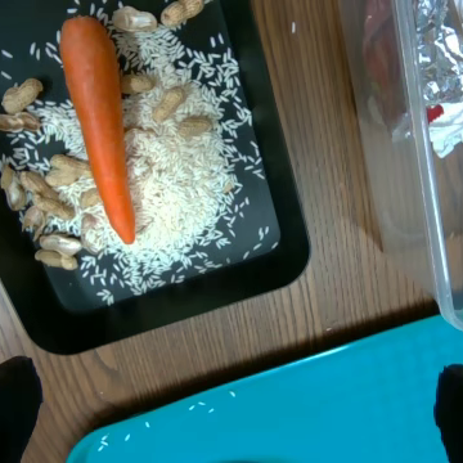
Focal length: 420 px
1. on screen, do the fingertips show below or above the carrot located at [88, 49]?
Below.
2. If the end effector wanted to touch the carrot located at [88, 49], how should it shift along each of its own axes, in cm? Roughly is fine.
Left 8 centimetres, up 6 centimetres, forward 18 centimetres.
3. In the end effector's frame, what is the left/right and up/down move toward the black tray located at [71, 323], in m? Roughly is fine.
Left 0.12 metres, down 0.11 metres.
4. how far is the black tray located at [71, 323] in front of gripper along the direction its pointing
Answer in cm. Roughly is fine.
16 centimetres.
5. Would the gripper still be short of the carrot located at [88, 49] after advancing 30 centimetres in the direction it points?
No.
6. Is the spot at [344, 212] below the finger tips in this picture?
No.
